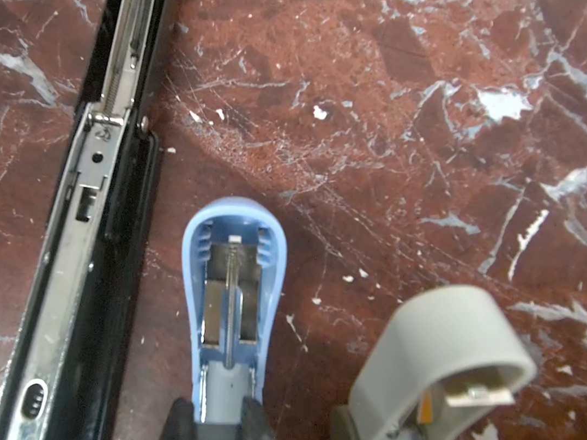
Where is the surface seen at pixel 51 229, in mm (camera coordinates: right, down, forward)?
(-75, 3, 102)

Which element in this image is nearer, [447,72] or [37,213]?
[37,213]

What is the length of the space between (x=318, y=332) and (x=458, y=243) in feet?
0.213

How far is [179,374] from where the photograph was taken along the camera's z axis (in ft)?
0.425

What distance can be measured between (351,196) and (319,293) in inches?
1.53

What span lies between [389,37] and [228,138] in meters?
0.086

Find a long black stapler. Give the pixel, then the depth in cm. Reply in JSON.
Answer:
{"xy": [98, 215], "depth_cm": 10.7}

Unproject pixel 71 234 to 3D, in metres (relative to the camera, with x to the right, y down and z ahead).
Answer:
(-0.070, 0.004, 0.105)

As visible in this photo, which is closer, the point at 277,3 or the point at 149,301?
the point at 149,301

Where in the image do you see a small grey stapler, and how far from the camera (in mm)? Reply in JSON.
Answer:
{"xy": [438, 373], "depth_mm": 79}

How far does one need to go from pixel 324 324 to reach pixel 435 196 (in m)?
0.067

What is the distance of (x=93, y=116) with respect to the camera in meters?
0.116

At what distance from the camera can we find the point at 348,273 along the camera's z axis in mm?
150

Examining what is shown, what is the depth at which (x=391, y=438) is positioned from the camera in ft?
0.391

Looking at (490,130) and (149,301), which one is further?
(490,130)

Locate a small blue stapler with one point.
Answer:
(231, 294)

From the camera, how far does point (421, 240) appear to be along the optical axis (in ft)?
0.521

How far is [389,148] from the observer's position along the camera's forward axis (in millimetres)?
165

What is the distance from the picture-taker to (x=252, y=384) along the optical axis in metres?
0.110

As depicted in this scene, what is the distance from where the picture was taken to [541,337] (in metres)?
0.160
